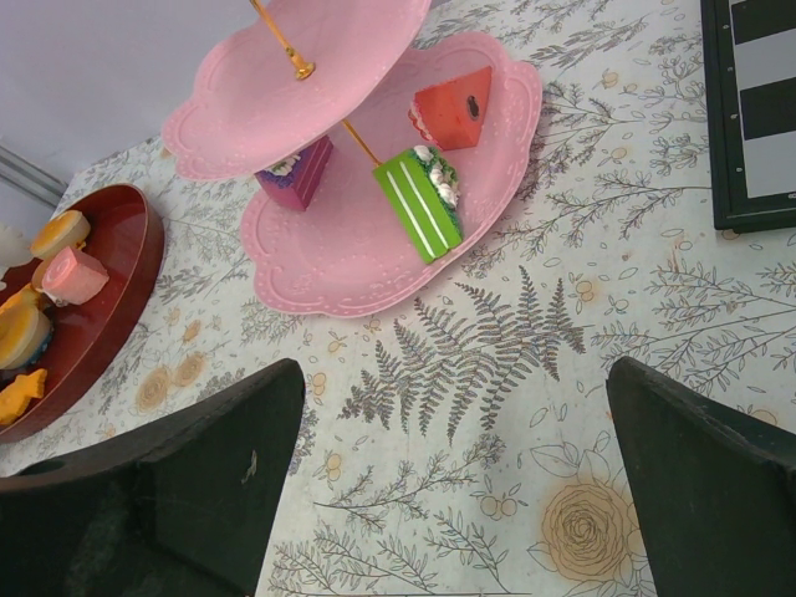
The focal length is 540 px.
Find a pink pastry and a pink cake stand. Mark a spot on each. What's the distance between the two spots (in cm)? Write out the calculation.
Pink pastry: at (74, 279), depth ≈ 53.3 cm
Pink cake stand: at (341, 266), depth ≈ 39.4 cm
Offset in the image plane ≈ 29.9 cm
Depth offset = 53.3 - 39.4 = 13.9 cm
Straight-line distance = √(offset in the image plane² + depth offset²) = √(29.9² + 13.9²) = 33.0 cm
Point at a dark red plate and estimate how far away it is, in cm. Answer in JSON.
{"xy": [124, 241], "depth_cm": 58.4}
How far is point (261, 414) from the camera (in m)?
0.12
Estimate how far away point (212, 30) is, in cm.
55.6
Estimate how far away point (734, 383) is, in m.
0.24
